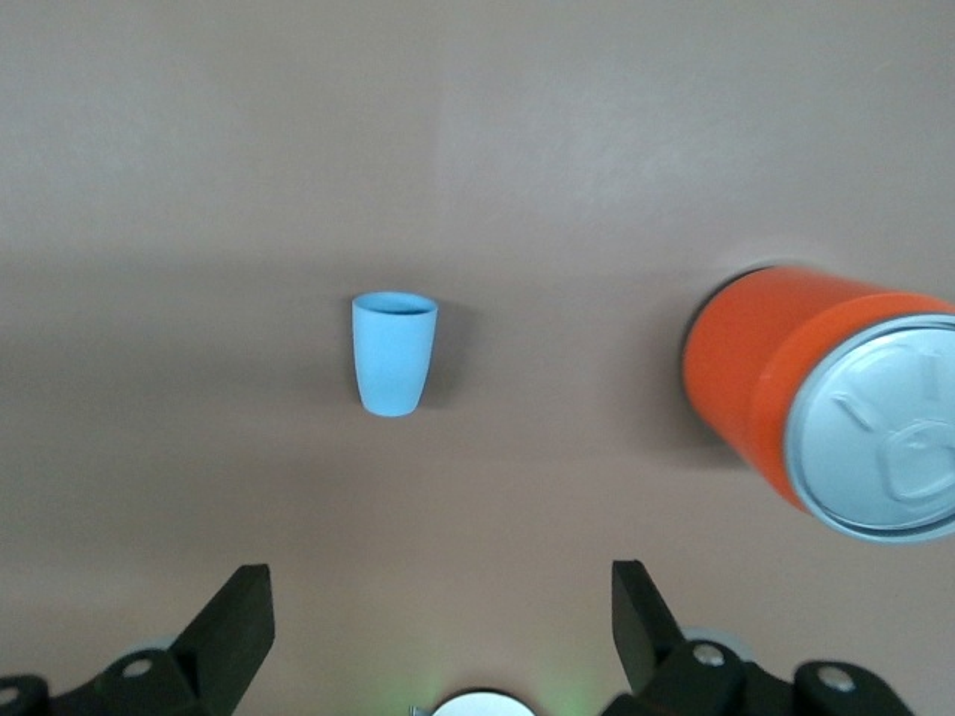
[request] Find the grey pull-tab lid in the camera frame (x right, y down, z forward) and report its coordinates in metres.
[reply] (0.261, 0.046, 0.383)
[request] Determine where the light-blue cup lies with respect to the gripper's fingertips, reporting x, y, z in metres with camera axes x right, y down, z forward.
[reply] (-0.067, -0.092, 0.349)
